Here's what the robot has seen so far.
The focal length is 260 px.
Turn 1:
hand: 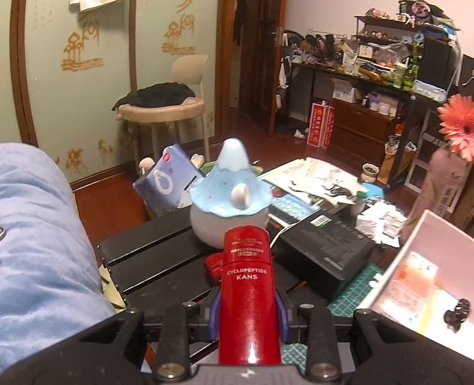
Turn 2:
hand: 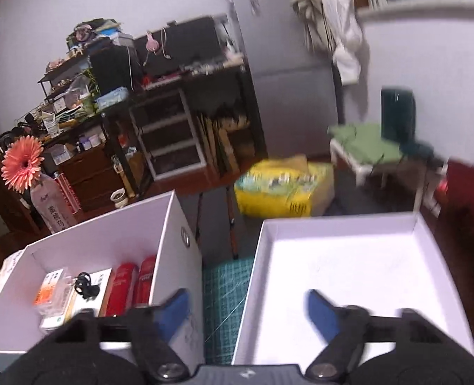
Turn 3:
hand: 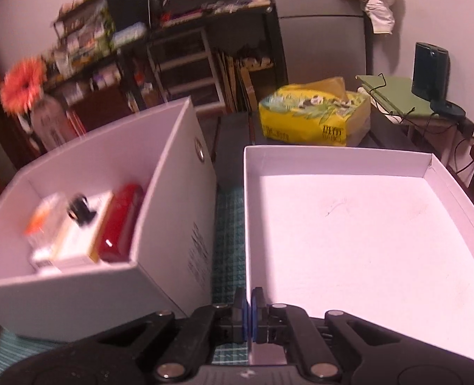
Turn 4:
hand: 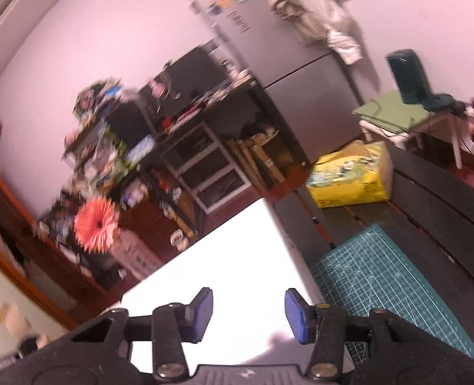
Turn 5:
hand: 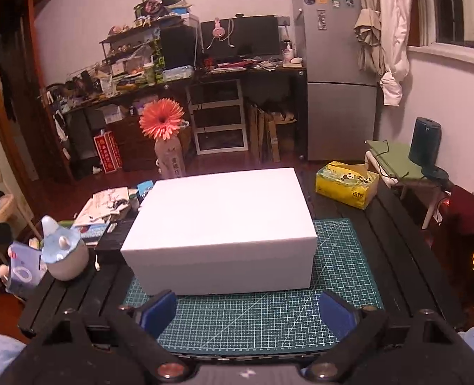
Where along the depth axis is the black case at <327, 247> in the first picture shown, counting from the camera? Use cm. 29.9
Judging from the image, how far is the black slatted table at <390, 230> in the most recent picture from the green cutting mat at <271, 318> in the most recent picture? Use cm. 32.5
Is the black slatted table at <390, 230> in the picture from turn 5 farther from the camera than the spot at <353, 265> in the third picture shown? Yes
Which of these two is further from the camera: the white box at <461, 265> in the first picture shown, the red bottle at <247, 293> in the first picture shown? white box
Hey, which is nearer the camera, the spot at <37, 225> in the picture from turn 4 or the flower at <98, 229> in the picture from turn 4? flower at <98, 229> in the picture from turn 4
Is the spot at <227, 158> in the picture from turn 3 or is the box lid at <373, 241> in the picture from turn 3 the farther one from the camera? spot at <227, 158> in the picture from turn 3
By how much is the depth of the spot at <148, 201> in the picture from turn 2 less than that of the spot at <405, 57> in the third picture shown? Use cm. 64.8
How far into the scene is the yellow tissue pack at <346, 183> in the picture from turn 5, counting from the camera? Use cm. 55.9
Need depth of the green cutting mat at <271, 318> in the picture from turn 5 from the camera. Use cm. 35.3
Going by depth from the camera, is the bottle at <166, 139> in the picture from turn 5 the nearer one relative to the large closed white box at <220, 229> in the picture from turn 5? No
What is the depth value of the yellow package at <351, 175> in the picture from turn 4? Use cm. 37.8
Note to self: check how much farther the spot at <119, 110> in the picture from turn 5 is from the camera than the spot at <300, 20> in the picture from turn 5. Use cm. 43.1
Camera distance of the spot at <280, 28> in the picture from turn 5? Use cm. 183.3
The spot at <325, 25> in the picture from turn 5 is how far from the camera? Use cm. 133.2
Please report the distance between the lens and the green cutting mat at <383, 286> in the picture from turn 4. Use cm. 25.5
